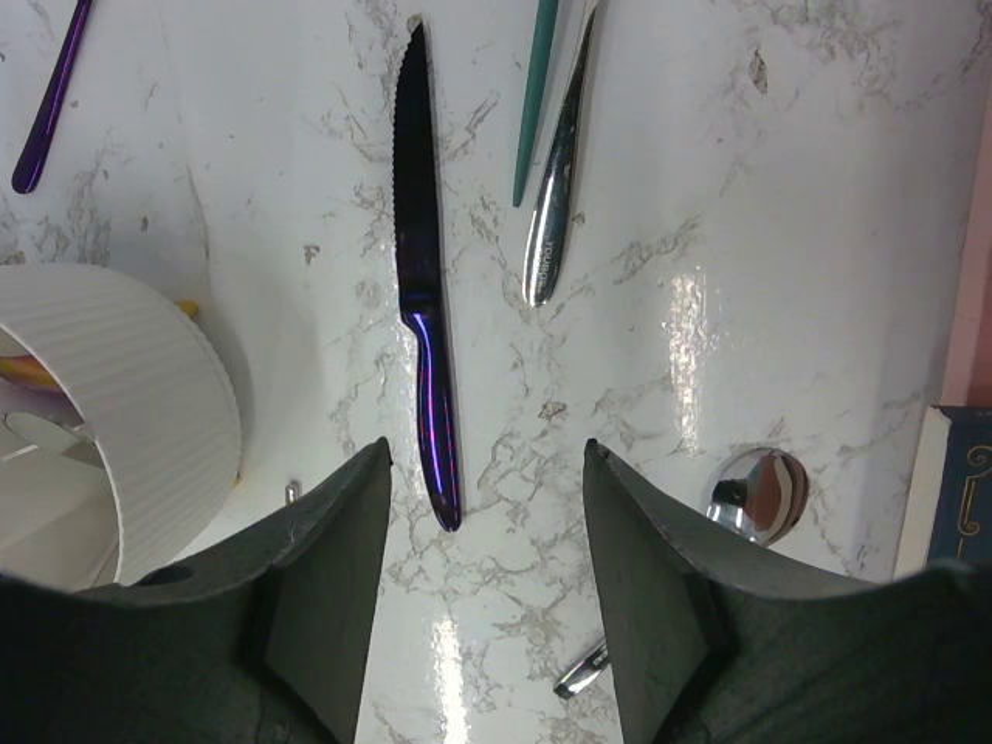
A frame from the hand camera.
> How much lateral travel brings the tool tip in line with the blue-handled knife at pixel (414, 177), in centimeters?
2.9 centimeters to the left
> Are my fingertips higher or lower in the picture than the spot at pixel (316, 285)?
lower
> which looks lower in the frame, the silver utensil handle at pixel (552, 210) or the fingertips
the fingertips
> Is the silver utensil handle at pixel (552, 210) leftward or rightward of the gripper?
right
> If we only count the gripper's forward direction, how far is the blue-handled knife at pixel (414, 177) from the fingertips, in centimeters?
14.1 centimeters
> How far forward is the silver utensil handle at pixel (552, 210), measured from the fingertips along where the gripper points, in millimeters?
125 millimeters
